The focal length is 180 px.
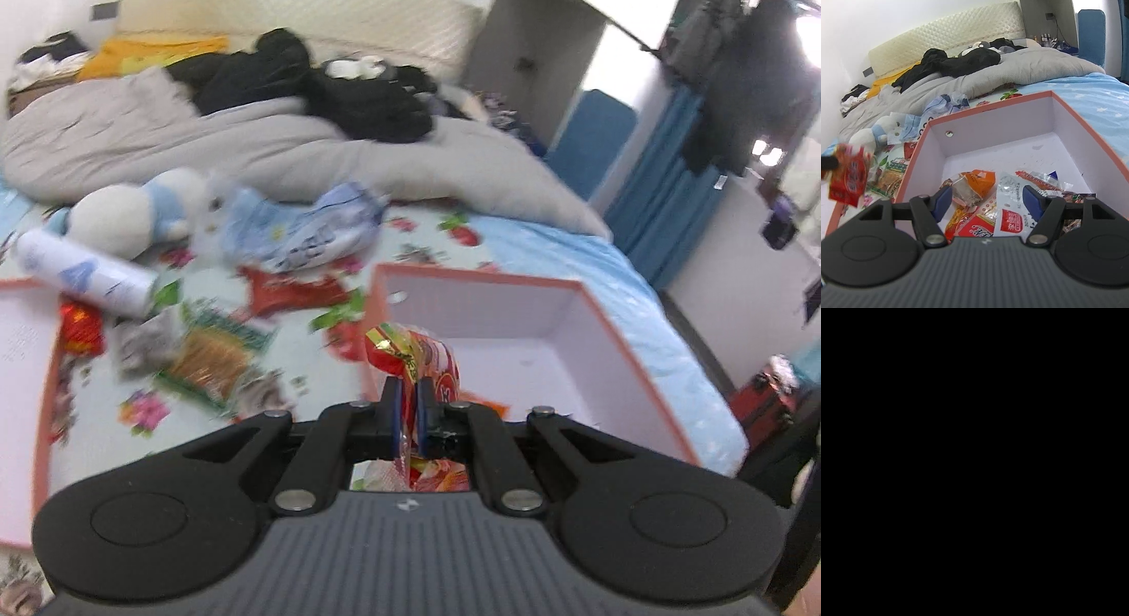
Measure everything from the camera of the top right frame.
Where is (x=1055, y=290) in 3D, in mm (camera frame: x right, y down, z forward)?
(20, 37, 32)

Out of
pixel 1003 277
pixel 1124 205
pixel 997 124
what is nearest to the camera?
pixel 1003 277

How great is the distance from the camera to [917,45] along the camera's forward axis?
1577 millimetres

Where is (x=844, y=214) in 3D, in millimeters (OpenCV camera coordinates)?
(-405, 189, 406)

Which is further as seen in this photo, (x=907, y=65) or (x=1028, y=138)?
(x=907, y=65)

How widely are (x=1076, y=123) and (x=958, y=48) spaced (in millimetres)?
1770

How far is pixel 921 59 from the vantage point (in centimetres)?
110.2

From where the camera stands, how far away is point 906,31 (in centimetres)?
152.3

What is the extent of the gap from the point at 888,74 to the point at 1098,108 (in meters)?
2.067

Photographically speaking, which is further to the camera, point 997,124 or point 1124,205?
point 997,124

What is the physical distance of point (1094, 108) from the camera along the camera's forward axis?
44.1cm

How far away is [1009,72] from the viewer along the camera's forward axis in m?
0.663

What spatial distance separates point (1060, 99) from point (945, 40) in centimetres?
174.3

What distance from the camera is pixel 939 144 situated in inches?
17.54

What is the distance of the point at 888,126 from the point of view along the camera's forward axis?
0.599 metres

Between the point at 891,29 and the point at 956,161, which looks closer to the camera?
the point at 956,161

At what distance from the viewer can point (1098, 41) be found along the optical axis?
990mm

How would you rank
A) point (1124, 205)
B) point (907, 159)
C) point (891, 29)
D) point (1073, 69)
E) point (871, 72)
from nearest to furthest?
point (1124, 205)
point (907, 159)
point (1073, 69)
point (891, 29)
point (871, 72)

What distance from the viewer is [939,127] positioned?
0.418 metres

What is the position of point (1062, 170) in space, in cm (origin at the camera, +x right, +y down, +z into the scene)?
(17.5, 3.6, 32.2)

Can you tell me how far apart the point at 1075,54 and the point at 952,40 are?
4.252 feet

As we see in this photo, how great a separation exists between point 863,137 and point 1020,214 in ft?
1.939

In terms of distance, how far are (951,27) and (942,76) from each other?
43.59 inches
